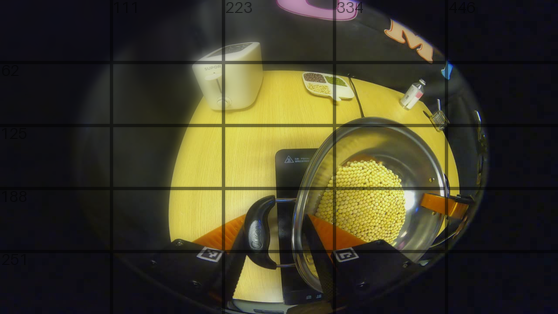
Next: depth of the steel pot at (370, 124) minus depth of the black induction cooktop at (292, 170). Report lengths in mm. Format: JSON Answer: {"answer_mm": -57}
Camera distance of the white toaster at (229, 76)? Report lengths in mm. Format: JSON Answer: {"answer_mm": 210}
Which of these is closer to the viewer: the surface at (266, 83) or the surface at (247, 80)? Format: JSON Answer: {"answer": "surface at (247, 80)"}
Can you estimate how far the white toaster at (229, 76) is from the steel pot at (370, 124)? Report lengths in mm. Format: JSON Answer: {"answer_mm": 256}
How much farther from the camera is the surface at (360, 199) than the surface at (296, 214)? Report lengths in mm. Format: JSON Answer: {"answer_mm": 52}
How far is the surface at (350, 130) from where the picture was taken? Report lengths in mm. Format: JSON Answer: {"answer_mm": 139}
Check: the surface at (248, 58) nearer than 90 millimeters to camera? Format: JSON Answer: {"answer": false}
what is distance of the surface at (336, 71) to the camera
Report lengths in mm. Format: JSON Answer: {"answer_mm": 412}
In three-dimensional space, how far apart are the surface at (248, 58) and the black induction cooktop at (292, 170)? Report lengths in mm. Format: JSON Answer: {"answer_mm": 255}
